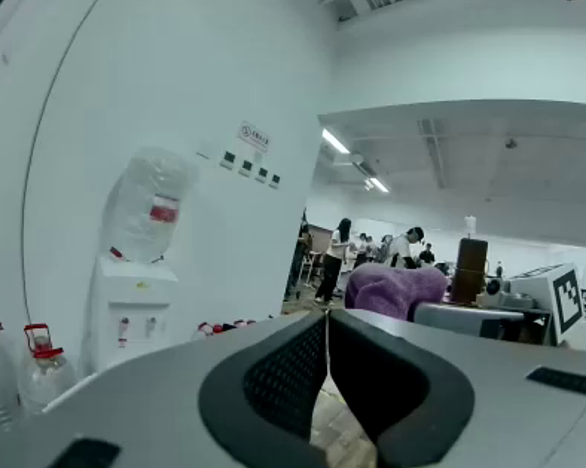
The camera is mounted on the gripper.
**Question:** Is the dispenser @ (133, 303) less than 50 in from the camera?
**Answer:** Yes.

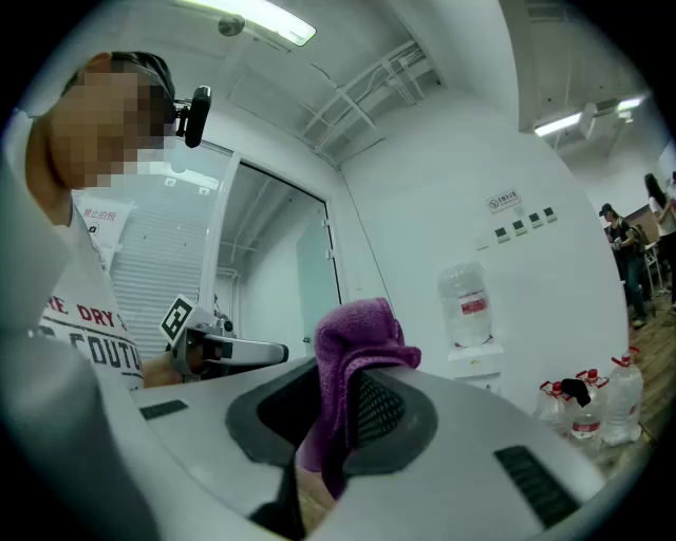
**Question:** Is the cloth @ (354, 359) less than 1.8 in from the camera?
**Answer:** No.

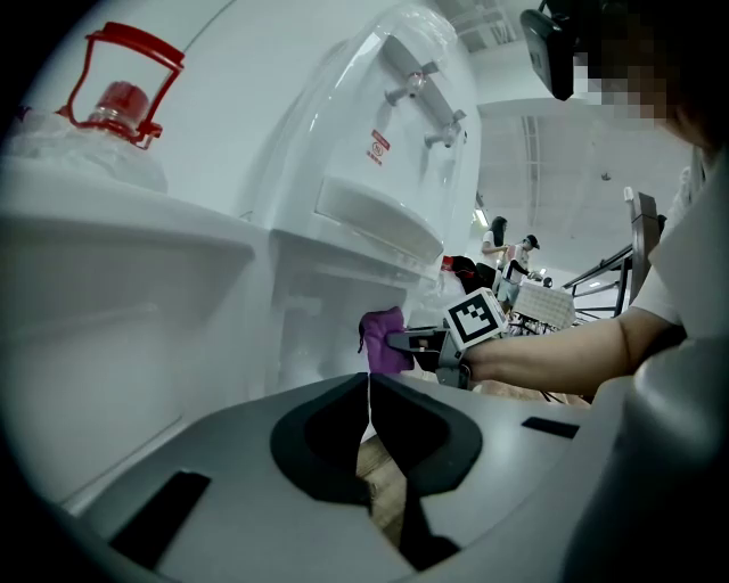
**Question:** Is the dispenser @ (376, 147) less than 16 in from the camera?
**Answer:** Yes.

